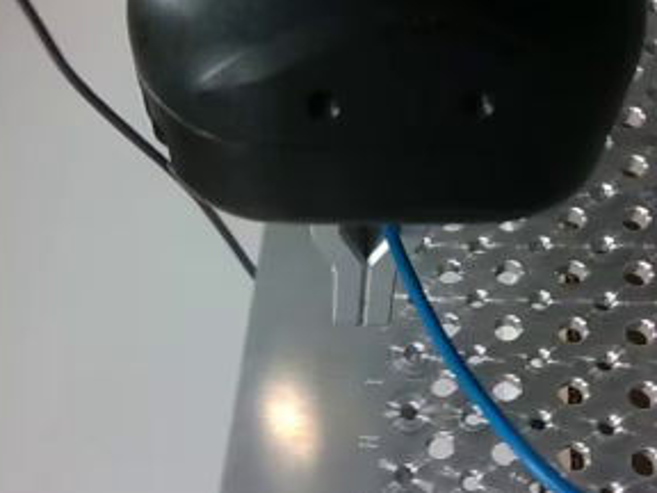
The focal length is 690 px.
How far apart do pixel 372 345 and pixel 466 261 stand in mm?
45

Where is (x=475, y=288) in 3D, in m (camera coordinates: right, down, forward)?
(0.051, 0.015, 0.241)

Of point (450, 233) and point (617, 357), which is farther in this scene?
point (450, 233)

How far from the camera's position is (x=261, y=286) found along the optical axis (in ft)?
0.85

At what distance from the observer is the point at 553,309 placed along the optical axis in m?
0.23

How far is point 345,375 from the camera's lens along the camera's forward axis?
0.24 metres

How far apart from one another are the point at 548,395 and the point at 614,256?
0.174 ft

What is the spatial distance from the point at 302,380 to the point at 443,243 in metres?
0.07

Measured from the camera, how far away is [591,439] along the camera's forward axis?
213 mm

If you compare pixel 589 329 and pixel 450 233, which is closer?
pixel 589 329

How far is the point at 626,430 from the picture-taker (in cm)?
21.2

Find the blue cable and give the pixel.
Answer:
[459,366]

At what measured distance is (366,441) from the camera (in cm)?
22.7

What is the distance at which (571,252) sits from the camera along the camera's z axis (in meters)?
0.24

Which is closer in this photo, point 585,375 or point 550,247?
point 585,375

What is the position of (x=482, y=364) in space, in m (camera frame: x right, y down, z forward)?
(0.051, 0.039, 0.230)

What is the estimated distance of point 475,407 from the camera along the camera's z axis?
224mm

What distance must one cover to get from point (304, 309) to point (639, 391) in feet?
0.37
